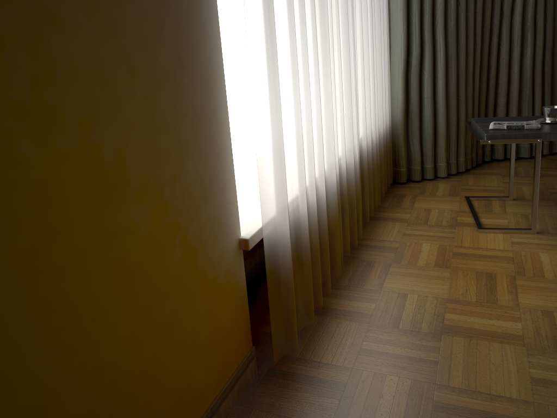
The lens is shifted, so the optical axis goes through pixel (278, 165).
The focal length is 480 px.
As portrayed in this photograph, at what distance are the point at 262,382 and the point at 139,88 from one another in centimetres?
102

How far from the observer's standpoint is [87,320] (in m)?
0.88

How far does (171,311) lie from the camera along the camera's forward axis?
1.13 m

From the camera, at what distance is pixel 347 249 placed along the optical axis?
2.26 meters

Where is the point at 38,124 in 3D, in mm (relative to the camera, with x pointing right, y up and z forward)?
(-387, 66, 776)

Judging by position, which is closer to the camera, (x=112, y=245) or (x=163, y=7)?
(x=112, y=245)

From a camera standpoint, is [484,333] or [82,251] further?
[484,333]

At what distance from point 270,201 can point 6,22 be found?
0.88m

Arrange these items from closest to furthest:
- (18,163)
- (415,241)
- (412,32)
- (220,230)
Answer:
(18,163) < (220,230) < (415,241) < (412,32)

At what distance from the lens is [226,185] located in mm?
1358

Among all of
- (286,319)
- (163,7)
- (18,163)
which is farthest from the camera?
(286,319)

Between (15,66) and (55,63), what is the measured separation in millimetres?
78

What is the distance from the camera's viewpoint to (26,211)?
0.76 metres

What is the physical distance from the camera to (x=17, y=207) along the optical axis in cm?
74

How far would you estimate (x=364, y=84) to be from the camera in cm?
249

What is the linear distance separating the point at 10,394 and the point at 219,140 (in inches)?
29.9

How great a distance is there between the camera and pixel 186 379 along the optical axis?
119cm

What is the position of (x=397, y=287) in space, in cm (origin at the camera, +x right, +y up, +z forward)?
(50, -51, 203)

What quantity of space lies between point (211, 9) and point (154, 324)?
2.60ft

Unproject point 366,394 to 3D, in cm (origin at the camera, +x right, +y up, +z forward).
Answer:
(26, -68, 143)

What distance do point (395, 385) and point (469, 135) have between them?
8.20ft

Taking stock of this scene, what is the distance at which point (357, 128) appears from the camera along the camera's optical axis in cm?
232

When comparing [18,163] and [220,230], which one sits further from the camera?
[220,230]
